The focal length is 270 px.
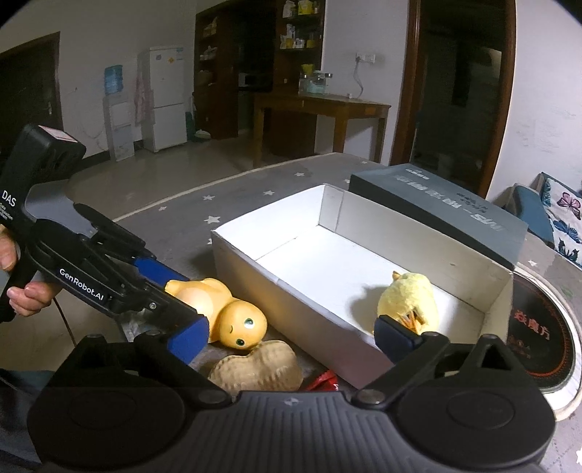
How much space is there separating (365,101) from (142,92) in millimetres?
2891

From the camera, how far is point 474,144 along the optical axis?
9.351ft

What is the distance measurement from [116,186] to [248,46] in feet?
9.644

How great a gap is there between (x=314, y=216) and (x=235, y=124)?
383.2cm

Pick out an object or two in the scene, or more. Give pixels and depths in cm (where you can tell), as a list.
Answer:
- duck (226, 309): 21.3 cm
- round black cooker plate (538, 335)

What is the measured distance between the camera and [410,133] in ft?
6.627

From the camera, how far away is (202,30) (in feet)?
9.469

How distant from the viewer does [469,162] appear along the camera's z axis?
114.16 inches

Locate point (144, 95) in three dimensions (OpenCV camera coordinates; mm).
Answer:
(-1940, -2065, 2759)

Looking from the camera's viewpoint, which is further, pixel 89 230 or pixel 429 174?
pixel 429 174

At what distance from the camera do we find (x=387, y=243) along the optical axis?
1.063 feet

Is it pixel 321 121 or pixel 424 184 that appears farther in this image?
pixel 321 121

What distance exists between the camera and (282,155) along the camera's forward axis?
9.717 ft

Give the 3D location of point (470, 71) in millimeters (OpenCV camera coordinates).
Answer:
(2449, -2447, 2432)

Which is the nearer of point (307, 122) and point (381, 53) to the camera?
point (381, 53)

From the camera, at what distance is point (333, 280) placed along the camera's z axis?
0.306 metres

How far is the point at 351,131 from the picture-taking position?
7.392ft

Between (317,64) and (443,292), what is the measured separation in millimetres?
2615
